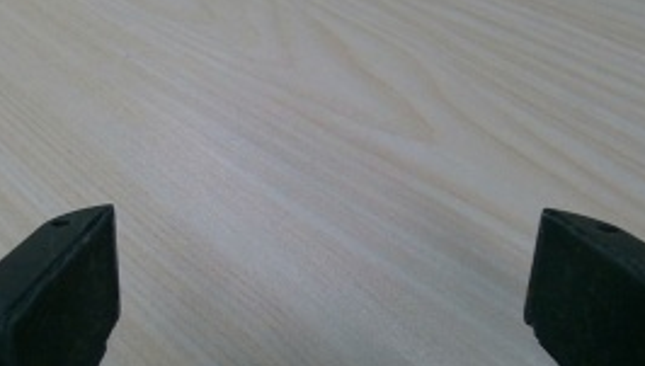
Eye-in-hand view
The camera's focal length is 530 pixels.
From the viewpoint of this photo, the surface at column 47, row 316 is 6.7 cm away.
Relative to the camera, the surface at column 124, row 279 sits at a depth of 14.2 cm.
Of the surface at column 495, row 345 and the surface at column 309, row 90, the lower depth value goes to the surface at column 495, row 345.
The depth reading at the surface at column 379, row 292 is 14.6 cm.
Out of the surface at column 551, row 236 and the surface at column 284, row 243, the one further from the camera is the surface at column 284, row 243.
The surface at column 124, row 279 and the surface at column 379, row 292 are 7.1 cm apart.
